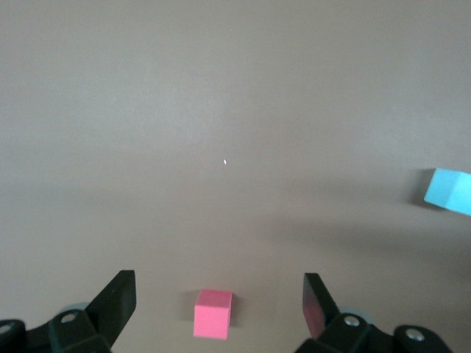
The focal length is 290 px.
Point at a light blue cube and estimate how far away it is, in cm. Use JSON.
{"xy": [449, 191], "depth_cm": 45.3}
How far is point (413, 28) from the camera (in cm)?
47.5
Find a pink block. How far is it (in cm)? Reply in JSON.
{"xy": [213, 304], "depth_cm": 50.9}
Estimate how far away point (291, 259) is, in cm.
54.0
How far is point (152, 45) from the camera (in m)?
0.504
